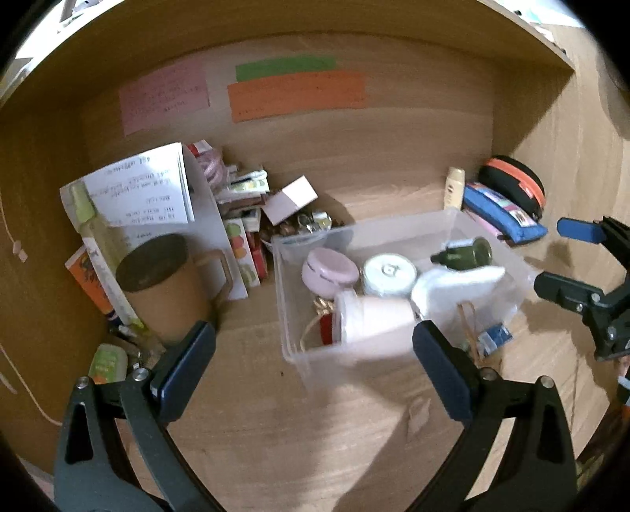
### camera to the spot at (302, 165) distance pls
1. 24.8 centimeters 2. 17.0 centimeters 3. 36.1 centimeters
3.

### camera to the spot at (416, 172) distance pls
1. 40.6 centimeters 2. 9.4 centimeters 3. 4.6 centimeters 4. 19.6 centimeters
1.

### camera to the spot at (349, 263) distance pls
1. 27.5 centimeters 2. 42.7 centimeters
1.

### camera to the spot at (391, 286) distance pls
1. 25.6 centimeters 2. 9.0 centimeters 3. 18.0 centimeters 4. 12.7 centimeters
1.

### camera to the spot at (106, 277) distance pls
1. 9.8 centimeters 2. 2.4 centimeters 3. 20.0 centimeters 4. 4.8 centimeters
3.

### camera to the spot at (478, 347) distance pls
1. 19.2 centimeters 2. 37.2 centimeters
1.

